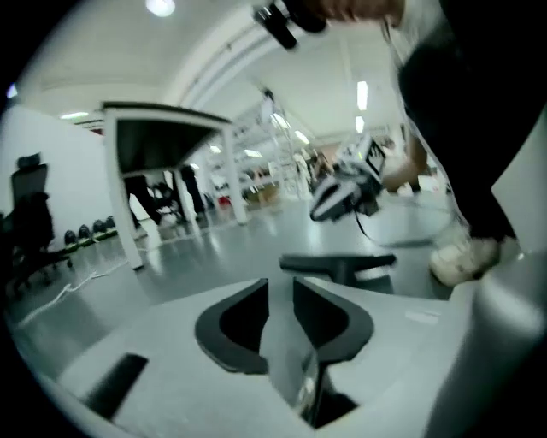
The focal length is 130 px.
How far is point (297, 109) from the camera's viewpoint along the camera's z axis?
3.225 m

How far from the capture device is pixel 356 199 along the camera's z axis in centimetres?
22.6

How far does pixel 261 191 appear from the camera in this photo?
2155 mm

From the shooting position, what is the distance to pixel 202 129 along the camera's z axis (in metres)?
0.663

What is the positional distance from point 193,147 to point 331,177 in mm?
1109

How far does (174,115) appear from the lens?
45.3 cm

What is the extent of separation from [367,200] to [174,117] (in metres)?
0.878

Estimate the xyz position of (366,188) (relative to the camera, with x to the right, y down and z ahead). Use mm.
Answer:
(167, -53, 212)

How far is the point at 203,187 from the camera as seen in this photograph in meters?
2.730

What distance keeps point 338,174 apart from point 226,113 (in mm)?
4073

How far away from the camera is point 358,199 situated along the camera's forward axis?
0.226 metres

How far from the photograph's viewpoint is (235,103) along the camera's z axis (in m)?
2.558

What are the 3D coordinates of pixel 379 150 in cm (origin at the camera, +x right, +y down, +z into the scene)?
(20.6, -13.4, 20.1)

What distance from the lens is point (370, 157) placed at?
0.650 feet

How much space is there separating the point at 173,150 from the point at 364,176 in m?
1.268

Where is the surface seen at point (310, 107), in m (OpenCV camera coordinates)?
(1.023, -3.331, 3.166)

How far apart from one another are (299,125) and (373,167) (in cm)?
524.5
